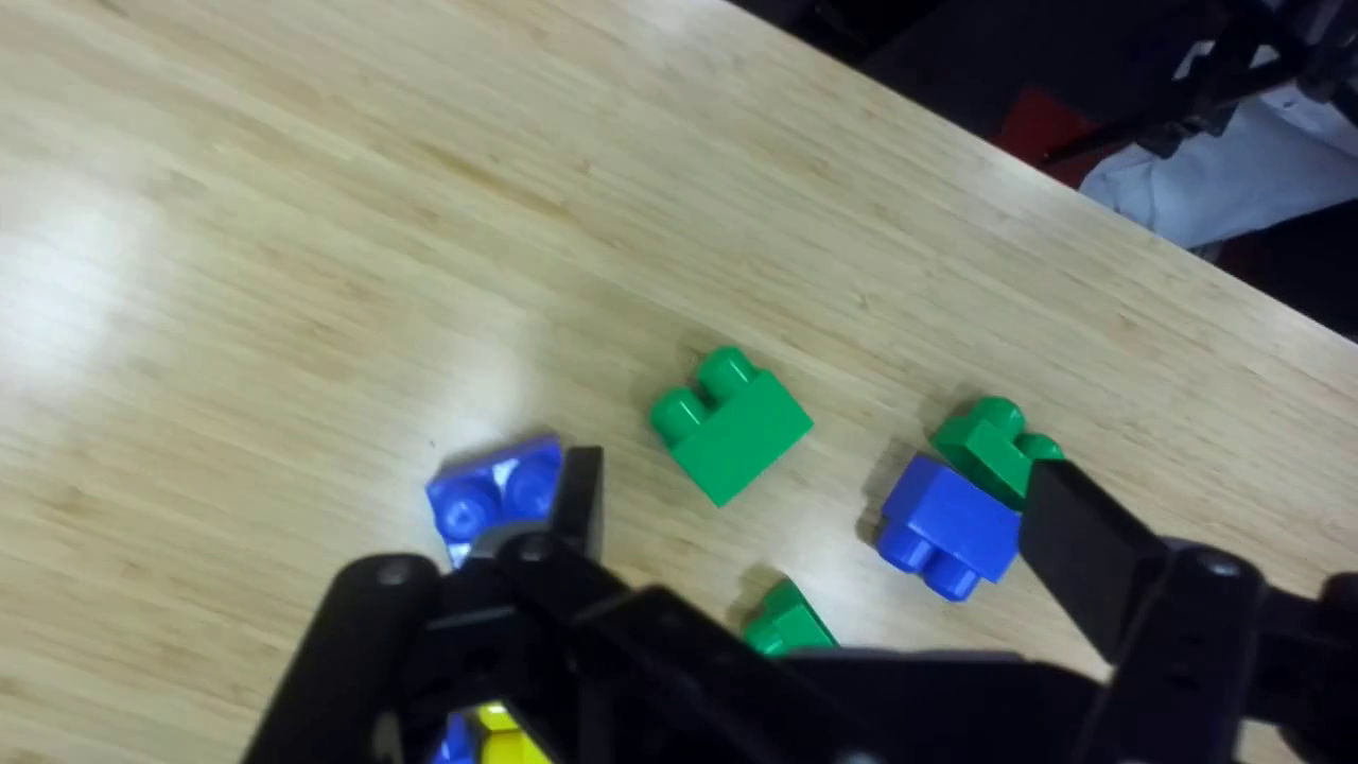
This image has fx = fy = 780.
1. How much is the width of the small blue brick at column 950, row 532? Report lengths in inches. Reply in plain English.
To fit around the small blue brick at column 950, row 532, the fingers should spread 2.7 in.
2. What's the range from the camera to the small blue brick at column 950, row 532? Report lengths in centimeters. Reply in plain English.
Relative to the camera, the small blue brick at column 950, row 532 sits at a depth of 39.2 cm.
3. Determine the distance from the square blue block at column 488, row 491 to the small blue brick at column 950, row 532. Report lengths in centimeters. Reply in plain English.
The square blue block at column 488, row 491 and the small blue brick at column 950, row 532 are 22.8 cm apart.
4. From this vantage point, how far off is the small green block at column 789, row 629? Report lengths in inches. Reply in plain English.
The small green block at column 789, row 629 is at a depth of 15.4 in.
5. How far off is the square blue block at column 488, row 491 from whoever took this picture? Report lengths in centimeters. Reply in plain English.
From the lens, the square blue block at column 488, row 491 is about 35.3 cm away.
